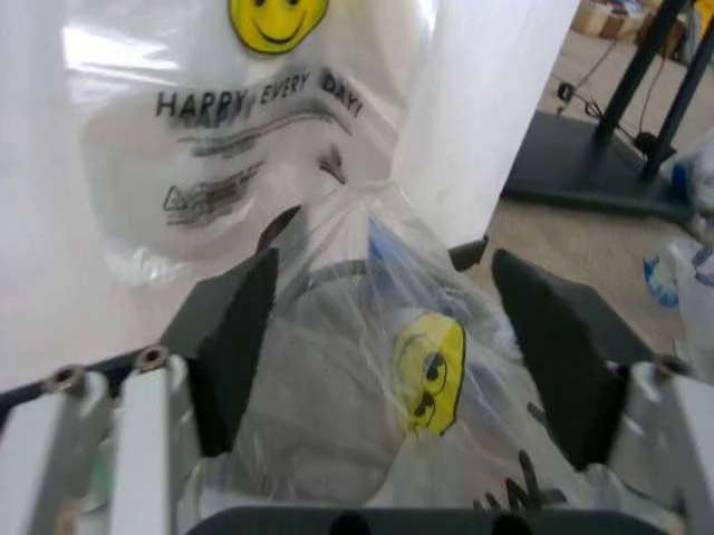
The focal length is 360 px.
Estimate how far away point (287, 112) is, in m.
0.36
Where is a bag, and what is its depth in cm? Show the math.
Position in the image: (227, 112)
Edges: (80, 140), (395, 140)
Apparent size = 395 − 80 = 315 px
Real size ≈ 25.2 cm
Distance = focal length × real size ÷ apparent size = 360 × 25.2 ÷ 315 = 28.8 cm
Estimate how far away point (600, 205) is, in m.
1.04
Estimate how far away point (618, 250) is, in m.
0.96
